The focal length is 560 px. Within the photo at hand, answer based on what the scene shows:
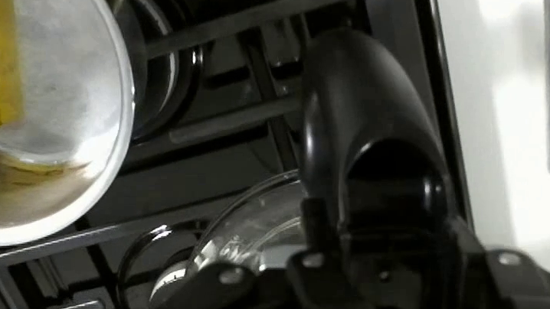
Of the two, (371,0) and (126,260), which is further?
(126,260)

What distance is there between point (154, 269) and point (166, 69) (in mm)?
153

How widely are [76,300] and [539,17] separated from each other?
0.369 m

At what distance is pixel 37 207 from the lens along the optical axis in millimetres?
284

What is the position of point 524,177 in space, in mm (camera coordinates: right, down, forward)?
(165, 16, 371)

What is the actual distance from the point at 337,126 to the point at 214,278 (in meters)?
0.073

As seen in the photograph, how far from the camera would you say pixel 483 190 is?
376mm

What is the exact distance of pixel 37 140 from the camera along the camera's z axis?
0.332 meters

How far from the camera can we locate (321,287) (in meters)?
0.112

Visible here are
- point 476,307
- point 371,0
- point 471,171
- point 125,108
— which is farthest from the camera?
point 471,171

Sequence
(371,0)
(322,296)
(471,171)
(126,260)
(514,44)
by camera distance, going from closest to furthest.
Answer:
(322,296) → (371,0) → (514,44) → (471,171) → (126,260)

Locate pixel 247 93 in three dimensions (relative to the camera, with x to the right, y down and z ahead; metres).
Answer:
(-0.017, -0.038, 0.356)

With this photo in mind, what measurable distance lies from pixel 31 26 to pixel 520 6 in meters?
0.279

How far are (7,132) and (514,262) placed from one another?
296 mm

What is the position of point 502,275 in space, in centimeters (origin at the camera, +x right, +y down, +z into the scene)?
(4.9, 2.6, 12.0)

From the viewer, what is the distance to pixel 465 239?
0.460ft

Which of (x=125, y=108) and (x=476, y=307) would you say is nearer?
(x=476, y=307)

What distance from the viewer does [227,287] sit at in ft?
0.374

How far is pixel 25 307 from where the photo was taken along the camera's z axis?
40.9cm

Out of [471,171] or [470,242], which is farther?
[471,171]

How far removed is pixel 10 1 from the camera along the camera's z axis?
1.014 feet

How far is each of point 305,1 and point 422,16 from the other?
0.239 ft

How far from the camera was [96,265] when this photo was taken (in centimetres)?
41.1
